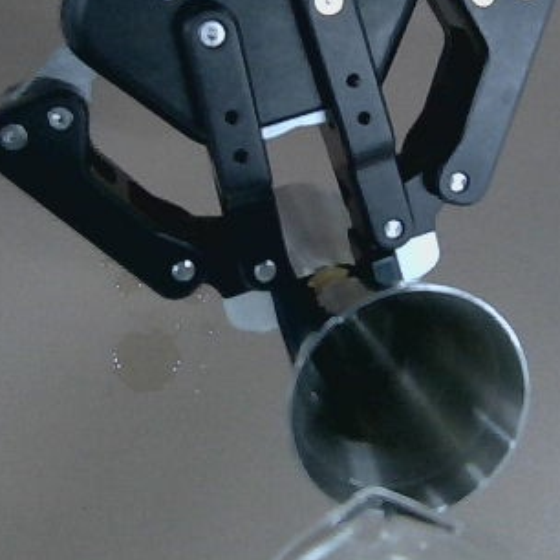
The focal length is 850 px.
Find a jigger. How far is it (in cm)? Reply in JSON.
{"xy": [410, 390], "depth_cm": 18.6}
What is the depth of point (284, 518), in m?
0.399
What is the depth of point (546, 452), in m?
0.414
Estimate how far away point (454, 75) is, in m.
0.201
